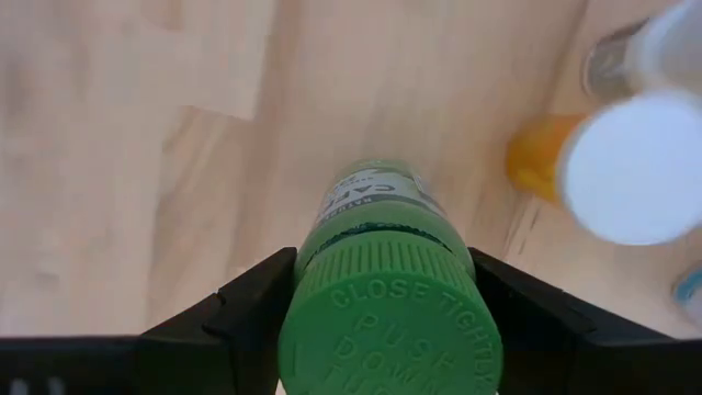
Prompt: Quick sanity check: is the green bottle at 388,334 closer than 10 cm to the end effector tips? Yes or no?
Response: Yes.

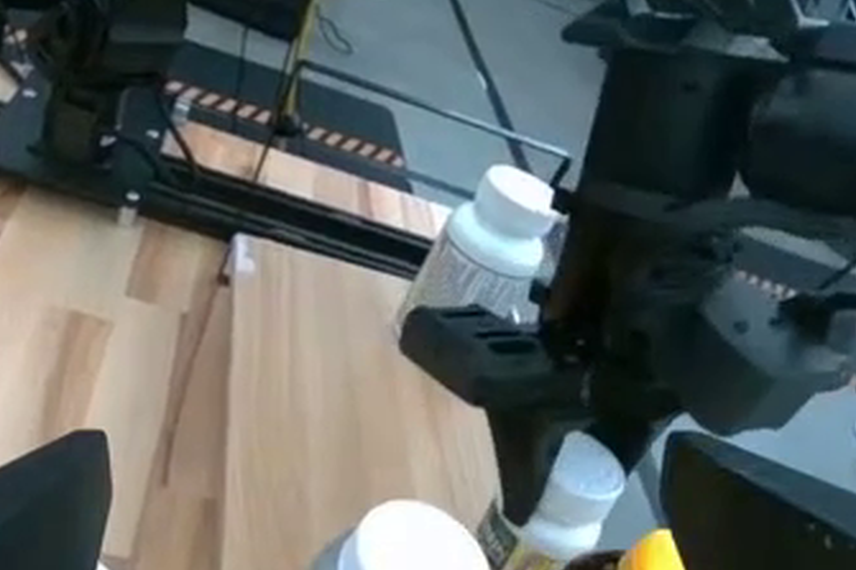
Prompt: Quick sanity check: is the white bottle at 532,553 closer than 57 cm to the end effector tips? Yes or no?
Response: Yes.

